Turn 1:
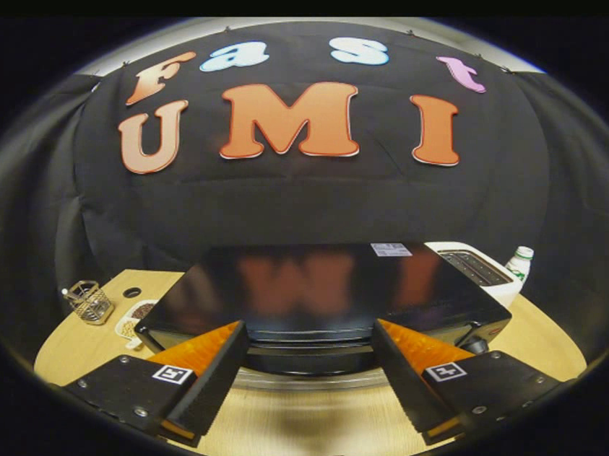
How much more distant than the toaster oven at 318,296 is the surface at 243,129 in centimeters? Looks like 47.0 cm.
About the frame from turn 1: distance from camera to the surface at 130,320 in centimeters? I'd say 40.8 cm.
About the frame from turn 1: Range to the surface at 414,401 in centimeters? The camera is 6.6 cm from the surface at 414,401.
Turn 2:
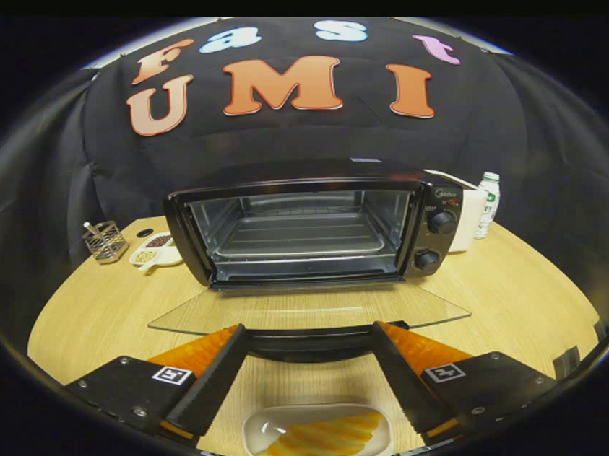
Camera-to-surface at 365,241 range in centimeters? About 33.5 cm.
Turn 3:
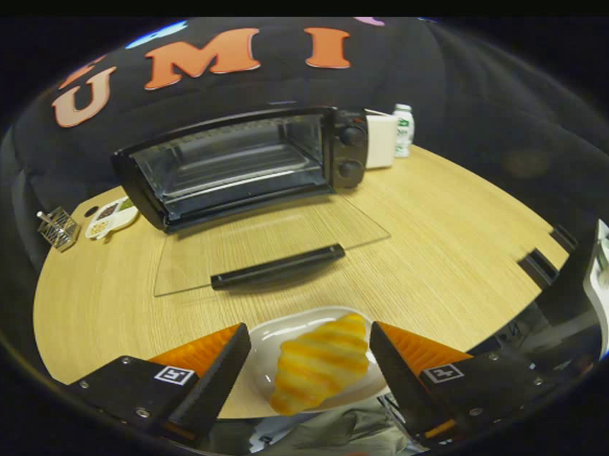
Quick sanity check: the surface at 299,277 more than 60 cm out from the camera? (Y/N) N
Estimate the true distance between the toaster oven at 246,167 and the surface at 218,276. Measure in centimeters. Best guess: 23.0 cm.
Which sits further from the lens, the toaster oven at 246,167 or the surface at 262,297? The toaster oven at 246,167 is further.
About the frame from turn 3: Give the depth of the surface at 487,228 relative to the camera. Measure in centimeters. About 31.4 cm from the camera.
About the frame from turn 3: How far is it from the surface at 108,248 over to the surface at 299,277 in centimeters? Roughly 40.8 cm.
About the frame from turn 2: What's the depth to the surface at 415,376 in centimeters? It's roughly 7.5 cm from the lens.
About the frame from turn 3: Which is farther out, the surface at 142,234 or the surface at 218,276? The surface at 142,234 is farther.
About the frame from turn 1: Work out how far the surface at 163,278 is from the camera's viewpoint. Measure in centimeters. 65.4 cm from the camera.
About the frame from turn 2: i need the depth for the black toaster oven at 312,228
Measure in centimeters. About 39.8 cm from the camera.
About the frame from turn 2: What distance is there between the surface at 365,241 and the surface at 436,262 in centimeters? Roughly 10.9 cm in a straight line.
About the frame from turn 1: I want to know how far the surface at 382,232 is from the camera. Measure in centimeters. The surface at 382,232 sits about 80.2 cm away.
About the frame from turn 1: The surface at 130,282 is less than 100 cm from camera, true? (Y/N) Y
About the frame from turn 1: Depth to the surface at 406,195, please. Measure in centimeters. The surface at 406,195 sits about 76.3 cm away.
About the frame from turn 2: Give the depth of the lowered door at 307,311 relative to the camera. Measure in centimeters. Somewhere near 29.7 cm.
